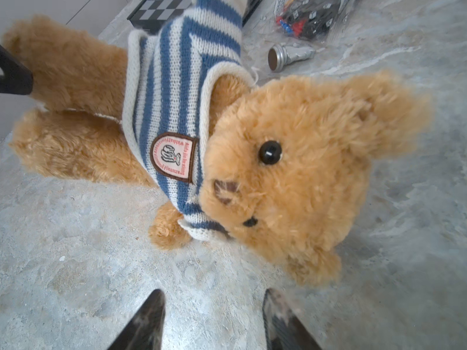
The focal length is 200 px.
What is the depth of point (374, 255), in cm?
15.6
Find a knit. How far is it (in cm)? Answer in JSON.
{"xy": [178, 61], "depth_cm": 13.9}
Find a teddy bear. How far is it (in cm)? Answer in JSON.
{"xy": [258, 158], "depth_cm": 11.3}
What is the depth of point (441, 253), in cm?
14.4
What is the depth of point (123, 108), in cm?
15.4
